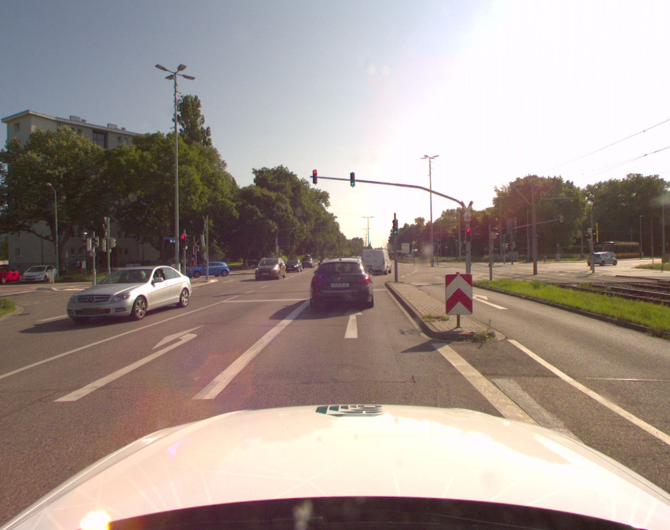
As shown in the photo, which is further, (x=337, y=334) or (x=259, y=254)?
(x=259, y=254)

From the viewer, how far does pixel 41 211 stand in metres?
44.6

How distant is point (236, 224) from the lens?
179 ft

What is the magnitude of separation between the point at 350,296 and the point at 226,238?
48125 millimetres

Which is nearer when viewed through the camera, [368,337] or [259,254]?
[368,337]

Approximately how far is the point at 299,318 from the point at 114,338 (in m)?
4.03

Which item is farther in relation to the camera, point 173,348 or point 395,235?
point 395,235

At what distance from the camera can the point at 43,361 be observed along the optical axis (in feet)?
21.5

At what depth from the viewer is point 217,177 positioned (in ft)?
169

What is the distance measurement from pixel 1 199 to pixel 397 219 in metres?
50.3

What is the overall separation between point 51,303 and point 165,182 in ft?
102

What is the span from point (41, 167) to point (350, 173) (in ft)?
130

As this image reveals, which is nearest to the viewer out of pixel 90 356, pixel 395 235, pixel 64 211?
pixel 90 356

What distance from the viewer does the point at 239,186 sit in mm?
58662

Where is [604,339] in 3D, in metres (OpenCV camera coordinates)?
(4.77, 1.29, 7.10)

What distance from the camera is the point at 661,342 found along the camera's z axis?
696cm

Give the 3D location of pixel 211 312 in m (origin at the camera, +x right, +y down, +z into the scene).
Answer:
(-3.63, 1.36, 11.95)

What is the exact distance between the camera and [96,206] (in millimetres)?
48487

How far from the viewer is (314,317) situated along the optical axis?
10.3 metres

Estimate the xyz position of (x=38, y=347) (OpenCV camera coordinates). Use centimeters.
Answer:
(-558, 151, 775)

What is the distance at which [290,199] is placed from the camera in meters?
64.4

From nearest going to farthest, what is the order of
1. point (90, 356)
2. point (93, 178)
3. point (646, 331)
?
1. point (90, 356)
2. point (646, 331)
3. point (93, 178)

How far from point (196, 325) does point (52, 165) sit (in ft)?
156
